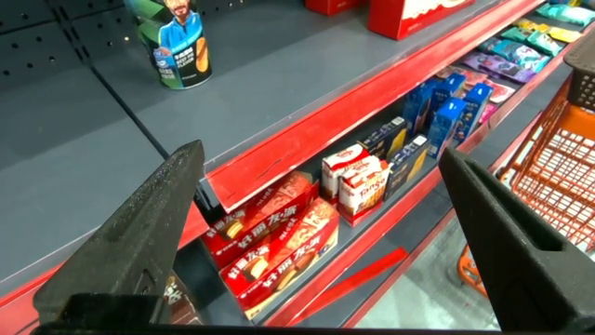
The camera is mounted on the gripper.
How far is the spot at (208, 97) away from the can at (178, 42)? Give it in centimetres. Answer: Looks like 5.9 cm.
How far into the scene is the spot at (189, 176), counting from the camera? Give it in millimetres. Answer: About 111 mm.
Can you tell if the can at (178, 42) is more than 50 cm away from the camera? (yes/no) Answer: no
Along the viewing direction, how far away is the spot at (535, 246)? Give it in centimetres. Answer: Somewhere near 8.2 cm.
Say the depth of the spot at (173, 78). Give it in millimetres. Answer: It's roughly 331 mm from the lens.
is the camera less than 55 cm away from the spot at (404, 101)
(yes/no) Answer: no
